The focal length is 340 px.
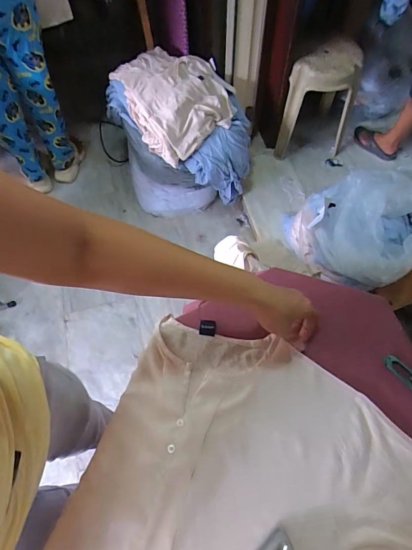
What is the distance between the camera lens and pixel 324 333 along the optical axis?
20.87 inches

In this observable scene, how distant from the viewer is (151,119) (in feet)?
4.299

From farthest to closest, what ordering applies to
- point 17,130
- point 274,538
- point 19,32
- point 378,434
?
1. point 17,130
2. point 19,32
3. point 378,434
4. point 274,538

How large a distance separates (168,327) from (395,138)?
168.1 cm

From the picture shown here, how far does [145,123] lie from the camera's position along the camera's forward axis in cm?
133.5

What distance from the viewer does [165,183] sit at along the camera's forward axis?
1467 mm

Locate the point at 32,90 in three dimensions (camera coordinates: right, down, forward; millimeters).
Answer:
(-673, -715, 1319)

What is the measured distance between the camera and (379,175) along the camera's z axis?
1.233 m

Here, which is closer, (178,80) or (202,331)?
(202,331)

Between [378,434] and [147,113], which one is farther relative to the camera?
[147,113]

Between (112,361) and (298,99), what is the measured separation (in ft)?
4.505

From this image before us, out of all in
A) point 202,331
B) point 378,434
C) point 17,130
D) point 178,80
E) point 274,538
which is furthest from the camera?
point 17,130

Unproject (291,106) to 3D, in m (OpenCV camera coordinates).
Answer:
(0.378, -0.748, 1.509)

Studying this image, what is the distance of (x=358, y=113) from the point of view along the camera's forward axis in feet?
5.902

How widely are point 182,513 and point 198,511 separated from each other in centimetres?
2.1

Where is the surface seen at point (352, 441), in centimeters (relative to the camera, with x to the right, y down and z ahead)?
(18.9, 21.5, 43.9)

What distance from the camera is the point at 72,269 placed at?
13.21 inches

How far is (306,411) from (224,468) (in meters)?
0.131

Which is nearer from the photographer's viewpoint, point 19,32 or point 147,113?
point 19,32

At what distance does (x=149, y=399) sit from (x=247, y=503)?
0.182 m

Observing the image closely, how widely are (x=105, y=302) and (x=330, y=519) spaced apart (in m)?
1.178

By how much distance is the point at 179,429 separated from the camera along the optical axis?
467 millimetres

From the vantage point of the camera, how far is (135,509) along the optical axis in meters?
0.431
